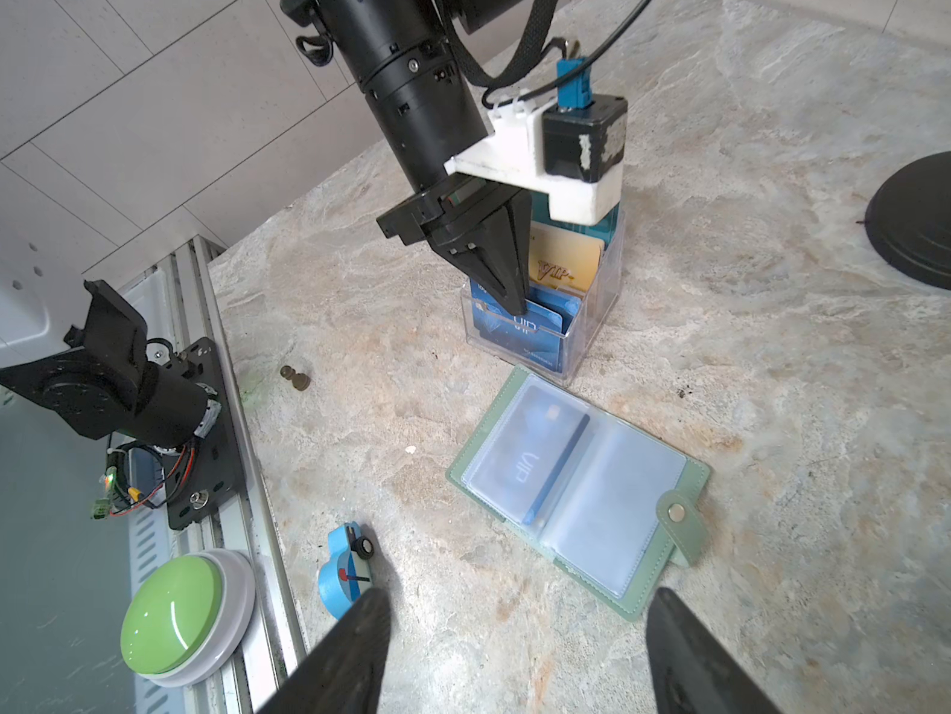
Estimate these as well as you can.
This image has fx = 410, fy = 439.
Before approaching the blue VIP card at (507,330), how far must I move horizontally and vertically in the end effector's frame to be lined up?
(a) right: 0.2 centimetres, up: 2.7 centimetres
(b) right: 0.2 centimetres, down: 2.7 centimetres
(b)
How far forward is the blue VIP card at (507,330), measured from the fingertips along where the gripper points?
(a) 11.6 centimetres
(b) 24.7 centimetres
(b)
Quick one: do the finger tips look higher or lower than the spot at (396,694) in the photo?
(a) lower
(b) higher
(b)
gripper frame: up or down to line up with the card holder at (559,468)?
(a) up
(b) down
(b)
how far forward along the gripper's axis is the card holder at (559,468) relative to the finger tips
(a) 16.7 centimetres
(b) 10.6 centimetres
(a)
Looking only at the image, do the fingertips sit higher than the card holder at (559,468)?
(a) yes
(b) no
(b)
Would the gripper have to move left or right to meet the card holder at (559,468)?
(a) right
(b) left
(a)
